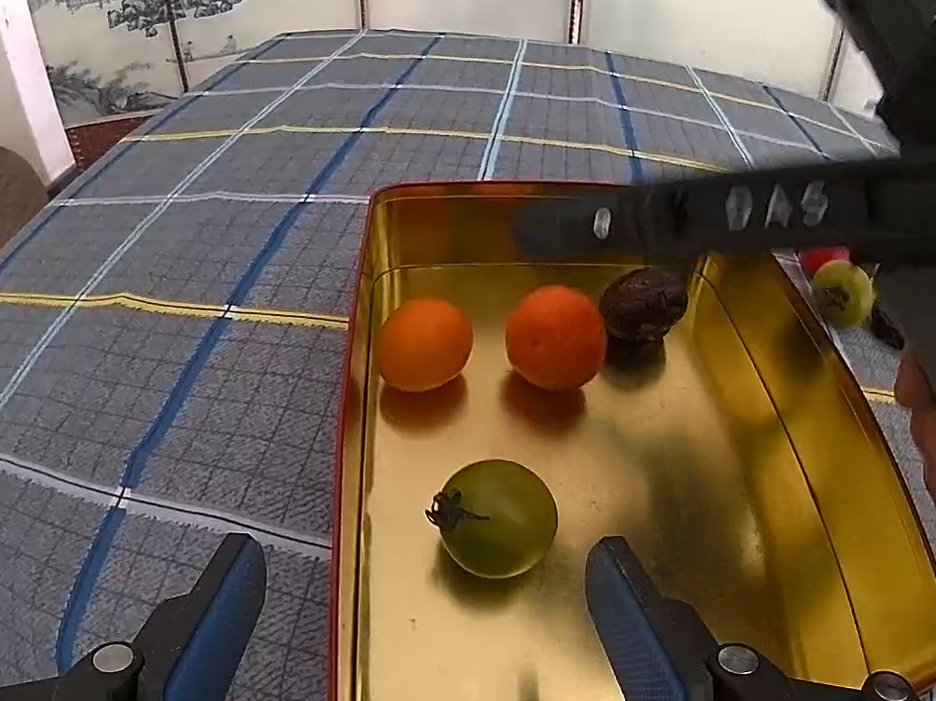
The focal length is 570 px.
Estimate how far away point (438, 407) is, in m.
0.222
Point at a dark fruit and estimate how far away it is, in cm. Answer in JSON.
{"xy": [645, 306], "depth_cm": 22.6}
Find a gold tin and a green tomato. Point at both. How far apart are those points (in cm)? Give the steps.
Gold tin: at (877, 467), depth ≈ 14.6 cm
Green tomato: at (497, 519), depth ≈ 15.6 cm
Difference in the image plane ≈ 13.2 cm
Depth difference = 15.6 - 14.6 = 1.0 cm
Distance = √(difference in the image plane² + depth difference²) = √(13.2² + 1.0²) = 13.2 cm
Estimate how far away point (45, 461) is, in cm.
20.7
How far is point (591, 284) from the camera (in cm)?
26.8
